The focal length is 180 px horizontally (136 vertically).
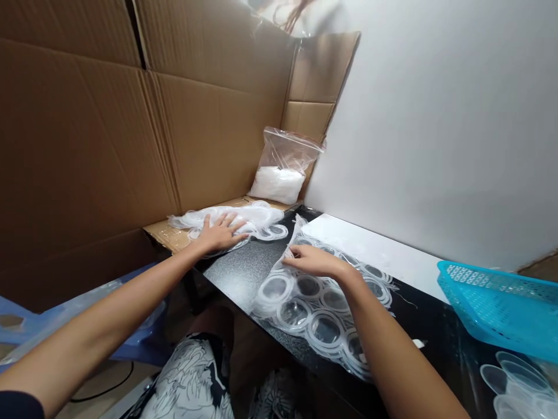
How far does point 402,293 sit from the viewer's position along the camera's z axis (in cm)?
43.2

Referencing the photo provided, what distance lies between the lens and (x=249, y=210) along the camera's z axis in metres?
0.570

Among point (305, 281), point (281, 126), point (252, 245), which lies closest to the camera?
point (305, 281)

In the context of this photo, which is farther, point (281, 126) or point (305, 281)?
point (281, 126)

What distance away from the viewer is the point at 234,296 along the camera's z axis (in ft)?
1.184

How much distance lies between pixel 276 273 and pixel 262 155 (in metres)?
0.492

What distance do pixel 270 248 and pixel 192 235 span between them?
21.6 centimetres

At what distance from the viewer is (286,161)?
0.586 m

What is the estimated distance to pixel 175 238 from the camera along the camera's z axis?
0.464 m

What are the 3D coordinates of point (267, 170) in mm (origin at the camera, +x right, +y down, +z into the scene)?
(-41, -183, 635)

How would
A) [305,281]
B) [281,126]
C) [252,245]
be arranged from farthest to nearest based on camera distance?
[281,126]
[252,245]
[305,281]

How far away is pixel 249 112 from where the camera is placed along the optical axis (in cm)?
49.6

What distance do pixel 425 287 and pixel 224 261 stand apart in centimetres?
48.8

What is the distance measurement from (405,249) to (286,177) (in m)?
0.487

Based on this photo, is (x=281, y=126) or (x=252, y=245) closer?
(x=252, y=245)

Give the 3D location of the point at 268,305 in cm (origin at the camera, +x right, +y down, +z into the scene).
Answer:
(-1.9, 21.7, 31.6)

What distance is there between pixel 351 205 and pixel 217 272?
0.851 metres

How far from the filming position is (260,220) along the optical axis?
55.6 cm

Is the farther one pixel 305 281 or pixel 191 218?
pixel 191 218

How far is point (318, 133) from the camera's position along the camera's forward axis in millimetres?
574

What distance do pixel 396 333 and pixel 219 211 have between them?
0.494m

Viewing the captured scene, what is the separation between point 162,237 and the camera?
46.0 centimetres

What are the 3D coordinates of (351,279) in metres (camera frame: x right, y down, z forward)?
(0.111, 0.143, 0.290)
